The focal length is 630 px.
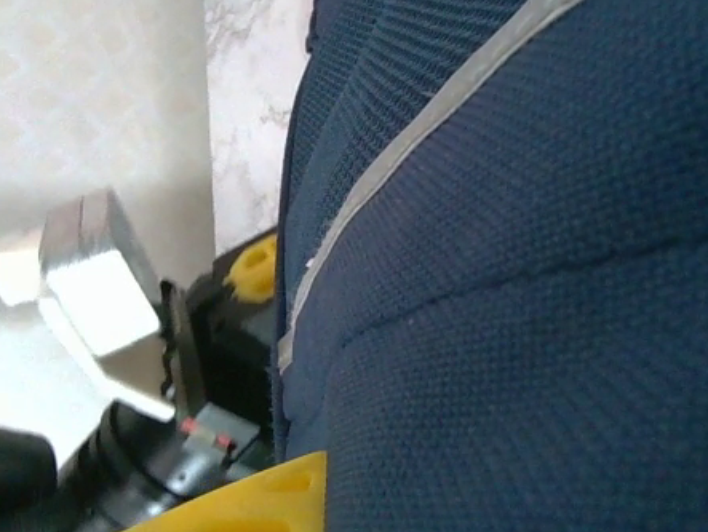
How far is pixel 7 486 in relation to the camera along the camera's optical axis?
0.22 meters

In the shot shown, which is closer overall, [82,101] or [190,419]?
[190,419]

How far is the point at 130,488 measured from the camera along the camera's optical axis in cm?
24.0

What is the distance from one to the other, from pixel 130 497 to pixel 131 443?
0.065ft

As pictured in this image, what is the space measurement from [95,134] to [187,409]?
22.06 inches

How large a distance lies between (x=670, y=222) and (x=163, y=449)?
0.22 meters

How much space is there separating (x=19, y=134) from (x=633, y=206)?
70.8 cm

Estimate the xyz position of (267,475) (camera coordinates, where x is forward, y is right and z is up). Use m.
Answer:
(0.084, -0.011, -0.028)

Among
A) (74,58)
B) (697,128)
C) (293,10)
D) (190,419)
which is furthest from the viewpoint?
(74,58)

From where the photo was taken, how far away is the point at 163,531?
7.1 cm

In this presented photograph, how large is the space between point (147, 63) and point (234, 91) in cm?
16.3

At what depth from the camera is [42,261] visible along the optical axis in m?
0.19

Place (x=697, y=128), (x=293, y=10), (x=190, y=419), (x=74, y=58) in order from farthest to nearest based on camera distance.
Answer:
(x=74, y=58)
(x=293, y=10)
(x=190, y=419)
(x=697, y=128)

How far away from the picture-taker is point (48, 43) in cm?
64.9

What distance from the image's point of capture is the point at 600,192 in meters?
0.06

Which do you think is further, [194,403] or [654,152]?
[194,403]

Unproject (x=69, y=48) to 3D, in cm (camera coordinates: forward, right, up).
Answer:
(66.0, -30.1, 23.0)

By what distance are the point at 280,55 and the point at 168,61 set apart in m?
0.26

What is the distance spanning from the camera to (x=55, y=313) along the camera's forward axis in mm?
197

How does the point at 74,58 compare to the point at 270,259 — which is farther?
the point at 74,58

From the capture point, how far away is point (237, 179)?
2.028ft

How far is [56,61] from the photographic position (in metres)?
0.66

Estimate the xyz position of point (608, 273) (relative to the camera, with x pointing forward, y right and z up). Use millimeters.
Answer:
(55, 23, -1)
